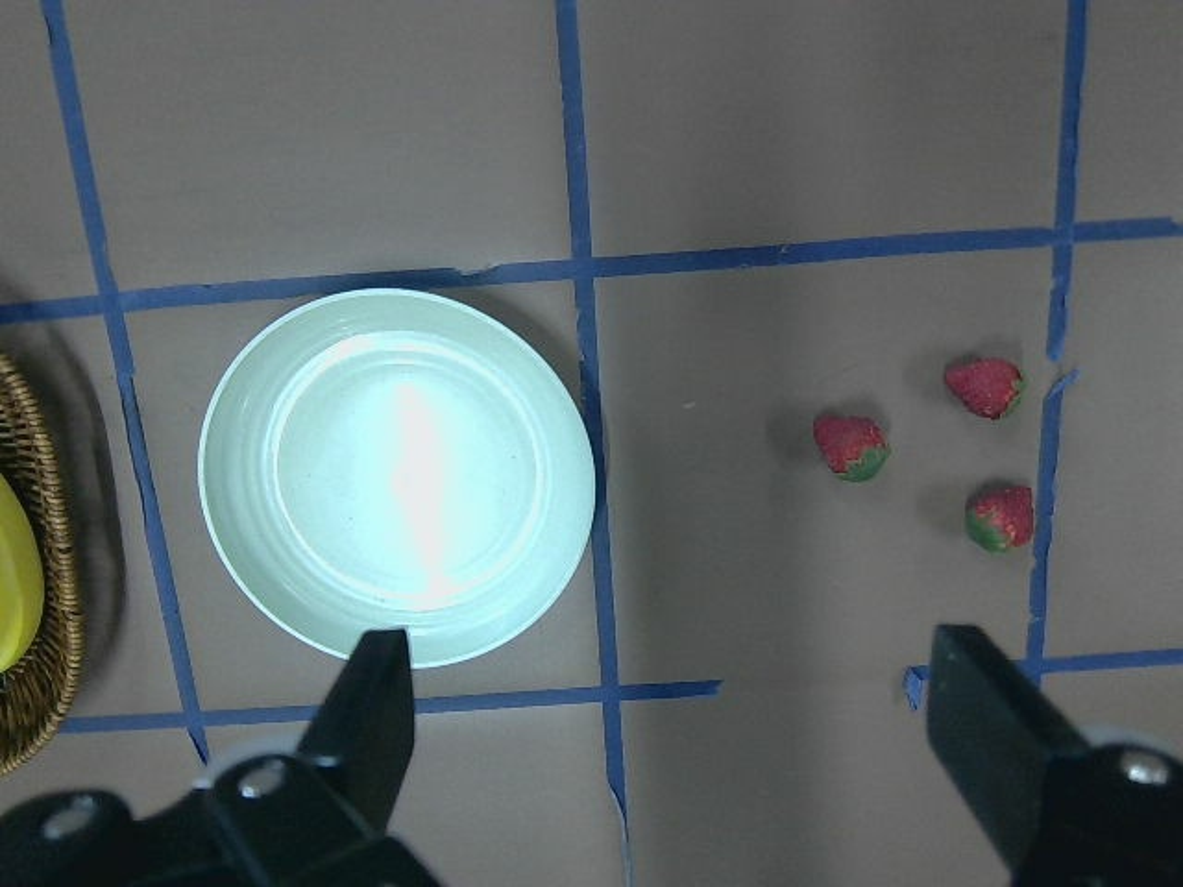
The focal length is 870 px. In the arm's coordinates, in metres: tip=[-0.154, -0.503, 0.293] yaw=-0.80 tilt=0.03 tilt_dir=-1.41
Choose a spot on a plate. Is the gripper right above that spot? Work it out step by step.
Plate: pixel (396, 475)
Where the gripper would land: (629, 390)
Offset right in the picture ~ -0.122 m
Offset up in the picture ~ -0.041 m
Picture right, in the arm's axes = (cos(yaw), sin(yaw)) = (cos(-0.80), sin(-0.80)) = (0.697, -0.717)
Picture up, in the arm's axes = (-sin(yaw), cos(yaw)) = (0.717, 0.697)
Move = offset right * picture right + offset up * picture up = -0.122 * (0.697, -0.717) + (-0.041) * (0.717, 0.697) = (-0.114, 0.059) m
Target = tip + move = (-0.154, -0.503) + (-0.114, 0.059) = (-0.268, -0.444) m
Distance to move = sqrt((-0.114)**2 + 0.059**2) = 0.128 m
Lined up (within 0.02 m)? 0.128 >= 0.02, so no
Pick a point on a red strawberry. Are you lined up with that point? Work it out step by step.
Red strawberry: pixel (853, 444)
Where the gripper would land: (629, 390)
Offset right in the picture ~ 0.109 m
Offset up in the picture ~ -0.025 m
Picture right, in the arm's axes = (cos(yaw), sin(yaw)) = (cos(-0.80), sin(-0.80)) = (0.697, -0.717)
Picture up, in the arm's axes = (-sin(yaw), cos(yaw)) = (0.717, 0.697)
Move = offset right * picture right + offset up * picture up = 0.109 * (0.697, -0.717) + (-0.025) * (0.717, 0.697) = (0.058, -0.096) m
Target = tip + move = (-0.154, -0.503) + (0.058, -0.096) = (-0.096, -0.599) m
Distance to move = sqrt(0.058**2 + (-0.096)**2) = 0.112 m
Lined up (within 0.02 m)? 0.112 >= 0.02, so no
